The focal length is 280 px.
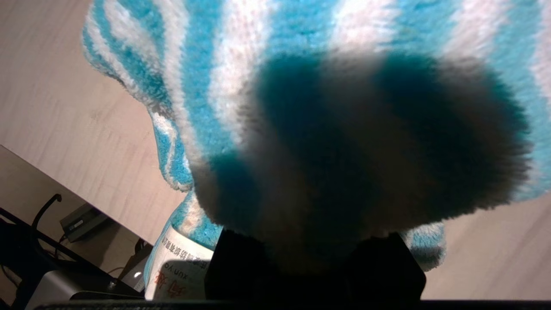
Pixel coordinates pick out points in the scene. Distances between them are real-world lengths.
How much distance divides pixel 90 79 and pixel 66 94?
29 millimetres

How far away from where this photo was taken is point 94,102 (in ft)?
0.878

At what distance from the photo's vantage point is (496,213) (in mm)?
213

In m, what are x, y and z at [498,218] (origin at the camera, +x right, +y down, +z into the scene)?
(0.173, 0.048, 0.213)

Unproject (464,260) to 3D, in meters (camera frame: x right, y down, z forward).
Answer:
(0.147, 0.080, 0.214)

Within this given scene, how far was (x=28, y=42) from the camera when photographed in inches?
11.21

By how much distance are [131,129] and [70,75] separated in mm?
89

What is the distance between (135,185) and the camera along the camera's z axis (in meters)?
0.254

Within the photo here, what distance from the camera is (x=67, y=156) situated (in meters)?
0.265

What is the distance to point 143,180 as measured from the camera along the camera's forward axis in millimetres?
253

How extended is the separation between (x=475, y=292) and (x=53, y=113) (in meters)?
0.405

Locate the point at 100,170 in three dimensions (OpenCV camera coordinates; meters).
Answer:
(-0.165, 0.013, 0.260)

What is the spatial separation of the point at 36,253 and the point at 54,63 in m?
0.267

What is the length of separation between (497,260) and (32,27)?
0.479m

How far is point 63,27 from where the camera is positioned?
0.281 meters

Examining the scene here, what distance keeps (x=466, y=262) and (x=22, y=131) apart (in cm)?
42.0

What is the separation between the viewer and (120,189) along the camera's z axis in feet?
0.838

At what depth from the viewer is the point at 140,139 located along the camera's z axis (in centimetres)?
25.8

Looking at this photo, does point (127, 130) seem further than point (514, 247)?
Yes

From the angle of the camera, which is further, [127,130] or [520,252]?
[127,130]

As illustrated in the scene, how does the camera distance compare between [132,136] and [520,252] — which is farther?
[132,136]
